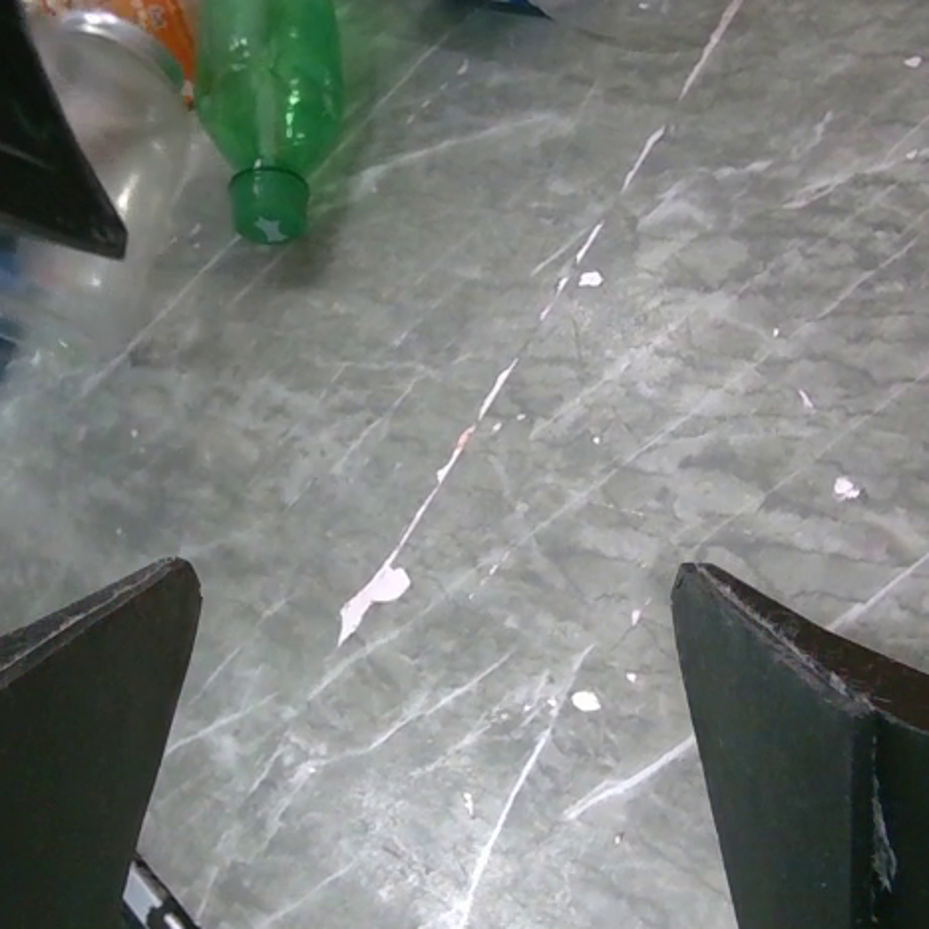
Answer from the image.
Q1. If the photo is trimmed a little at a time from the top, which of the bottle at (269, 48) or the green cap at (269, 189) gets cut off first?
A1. The bottle

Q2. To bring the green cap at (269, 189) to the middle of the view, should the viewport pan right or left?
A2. Left

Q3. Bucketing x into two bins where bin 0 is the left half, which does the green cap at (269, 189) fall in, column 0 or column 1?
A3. Column 0

